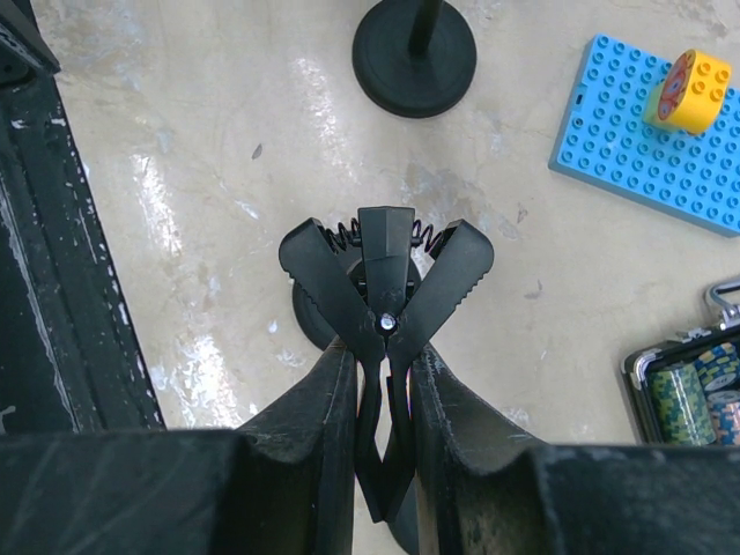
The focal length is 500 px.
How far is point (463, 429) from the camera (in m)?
0.079
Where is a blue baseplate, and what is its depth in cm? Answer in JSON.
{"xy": [688, 174], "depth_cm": 44.9}
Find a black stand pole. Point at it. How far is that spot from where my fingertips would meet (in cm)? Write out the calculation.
Where the fingertips would meet: pixel (383, 373), depth ≈ 14.8 cm
Black stand pole: pixel (412, 41), depth ≈ 41.5 cm
Forward = object depth - fingertip depth = 41.5 - 14.8 = 26.7 cm
Right of the fingertips ≈ 2.1 cm
Down from the fingertips ≈ -22.8 cm
Total distance = sqrt(forward^2 + right^2 + down^2) = sqrt(26.7^2 + 2.1^2 + (-22.8)^2) = 35.2 cm
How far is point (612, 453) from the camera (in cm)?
3.3
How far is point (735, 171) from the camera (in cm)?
45.3
